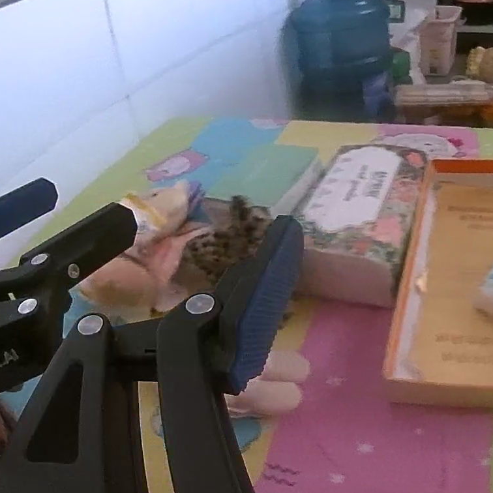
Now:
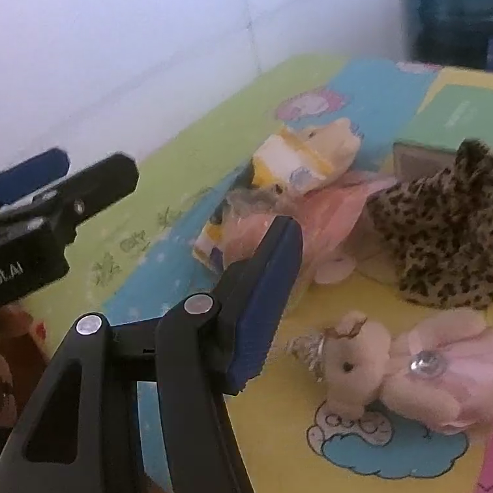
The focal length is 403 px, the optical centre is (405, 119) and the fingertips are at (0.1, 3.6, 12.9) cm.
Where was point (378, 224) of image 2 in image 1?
[198, 263]
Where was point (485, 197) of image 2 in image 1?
[254, 238]
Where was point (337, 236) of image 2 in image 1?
[167, 275]
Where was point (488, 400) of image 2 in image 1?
[256, 394]
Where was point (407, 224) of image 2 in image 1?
[215, 262]
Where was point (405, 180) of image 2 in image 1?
[213, 228]
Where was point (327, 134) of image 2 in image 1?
[164, 194]
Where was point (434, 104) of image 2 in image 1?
[247, 162]
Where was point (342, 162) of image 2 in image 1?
[174, 216]
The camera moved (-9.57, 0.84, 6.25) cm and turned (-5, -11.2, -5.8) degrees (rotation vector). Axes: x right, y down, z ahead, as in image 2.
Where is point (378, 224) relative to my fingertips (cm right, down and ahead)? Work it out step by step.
In image 1: (198, 263)
Lens distortion: too large to triangulate
Depth ≈ 23.9 cm
Right of the camera ≈ -1.6 cm
Down from the camera ≈ 6.4 cm
From the fingertips = (right, down, depth) - fingertips = (-1.6, 6.4, 23.9) - (0.1, 3.6, 12.9) = (-1.7, 2.8, 11.0) cm
Between the fingers? no
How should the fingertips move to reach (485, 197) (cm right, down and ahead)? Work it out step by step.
In image 1: (254, 238)
Lens distortion: too large to triangulate
Depth ≈ 19.9 cm
Right of the camera ≈ 4.1 cm
Down from the camera ≈ 4.0 cm
From the fingertips = (right, down, depth) - fingertips = (4.1, 4.0, 19.9) - (0.1, 3.6, 12.9) = (4.0, 0.4, 7.0) cm
Between the fingers? no
